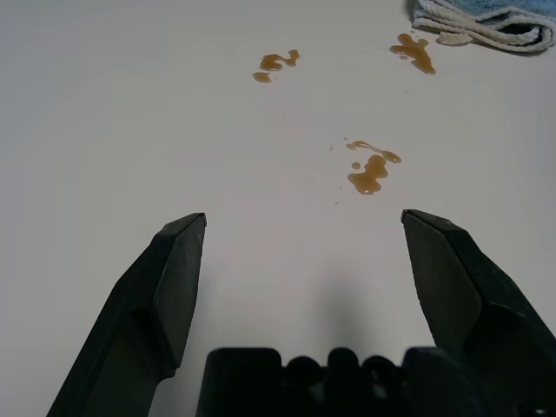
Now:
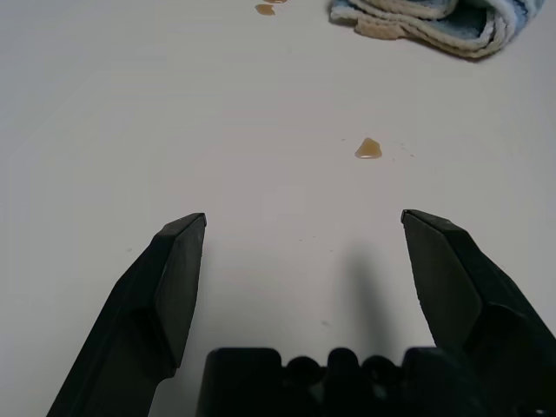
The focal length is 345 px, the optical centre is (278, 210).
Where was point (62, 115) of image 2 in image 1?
[67, 176]
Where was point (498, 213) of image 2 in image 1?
hidden
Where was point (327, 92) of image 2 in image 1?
[319, 151]
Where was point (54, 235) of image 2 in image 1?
[54, 300]
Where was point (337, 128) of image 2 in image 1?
[330, 187]
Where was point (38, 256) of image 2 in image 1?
[37, 322]
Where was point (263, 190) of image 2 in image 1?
[259, 251]
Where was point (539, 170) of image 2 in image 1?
[523, 228]
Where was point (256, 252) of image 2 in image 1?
[252, 315]
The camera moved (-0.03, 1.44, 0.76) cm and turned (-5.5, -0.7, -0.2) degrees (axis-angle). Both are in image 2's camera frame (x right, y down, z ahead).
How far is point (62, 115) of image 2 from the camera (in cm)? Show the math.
Same point in image 1: (67, 176)
Lens distortion: small
Without the rotation = (67, 176) rotated by (5.5, 0.7, 0.2) degrees = (70, 142)
Disparity in y = 142 - 115 = 27 px
Pixels from centre = 142 - 210 = -68 px
Depth = (focal length * move down - pixels from centre * move ahead) / disparity = (345 * 1.44 - (-68) * 0.76) / 27 = (496.8 - (-51.68)) / 27 = 548.48 / 27 = 20.3 cm
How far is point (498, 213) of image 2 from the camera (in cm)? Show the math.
Same point in image 1: hidden, so can't triangulate
Depth: about 17.6 cm
